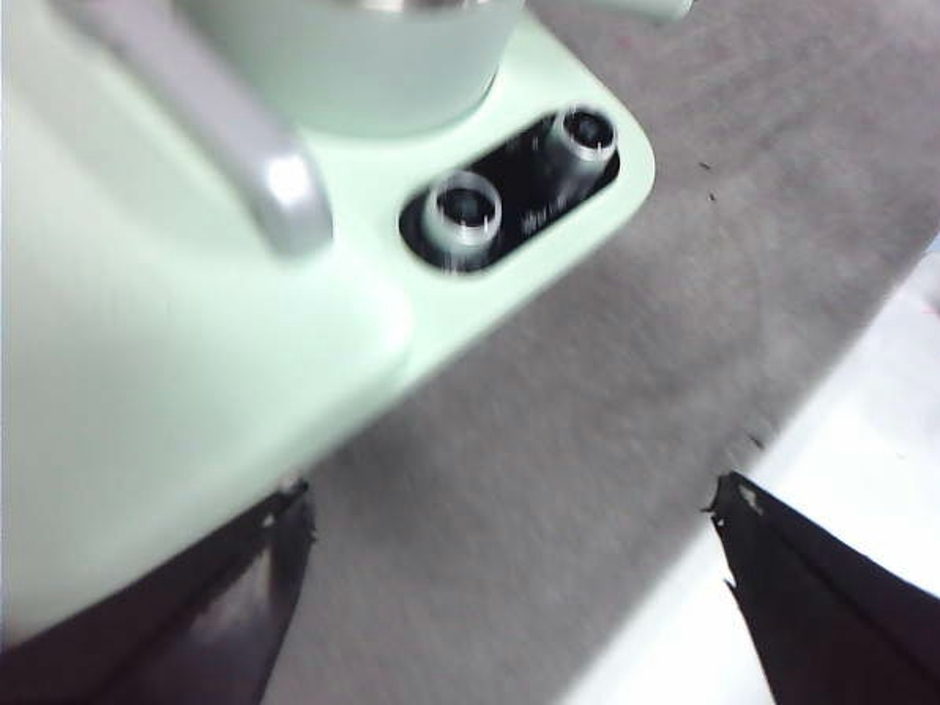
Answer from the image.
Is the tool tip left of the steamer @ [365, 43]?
No.
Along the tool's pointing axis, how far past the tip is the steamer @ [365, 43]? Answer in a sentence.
The axial distance from the jaws to the steamer @ [365, 43] is 192 millimeters.
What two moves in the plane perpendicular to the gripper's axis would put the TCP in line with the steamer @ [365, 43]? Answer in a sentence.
To center the steamer @ [365, 43] on the tool axis, the gripper moves 59 millimeters to the left and 77 millimeters up.
